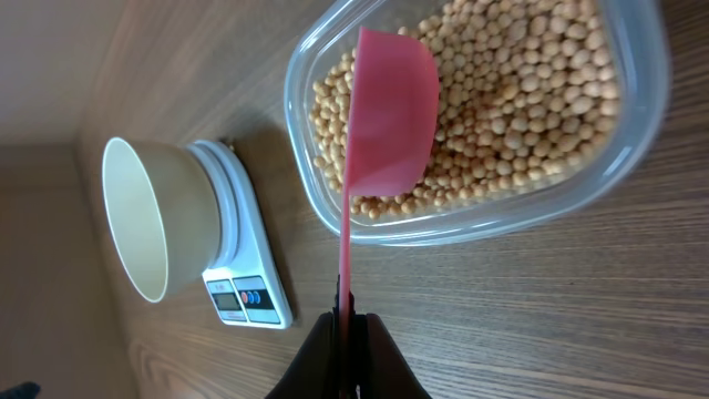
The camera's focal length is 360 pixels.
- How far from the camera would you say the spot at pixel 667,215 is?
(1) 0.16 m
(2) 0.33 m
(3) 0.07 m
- (1) 0.16 m
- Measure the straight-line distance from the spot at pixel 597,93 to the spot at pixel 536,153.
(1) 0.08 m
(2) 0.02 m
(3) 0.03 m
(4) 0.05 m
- (3) 0.03 m
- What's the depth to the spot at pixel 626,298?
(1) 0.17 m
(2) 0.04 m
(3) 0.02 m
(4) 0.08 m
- (1) 0.17 m
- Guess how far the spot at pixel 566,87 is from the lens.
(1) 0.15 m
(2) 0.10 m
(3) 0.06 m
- (1) 0.15 m
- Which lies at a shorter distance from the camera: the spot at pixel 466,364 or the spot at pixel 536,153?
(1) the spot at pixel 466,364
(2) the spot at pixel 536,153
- (2) the spot at pixel 536,153
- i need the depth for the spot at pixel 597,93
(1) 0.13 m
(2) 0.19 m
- (1) 0.13 m
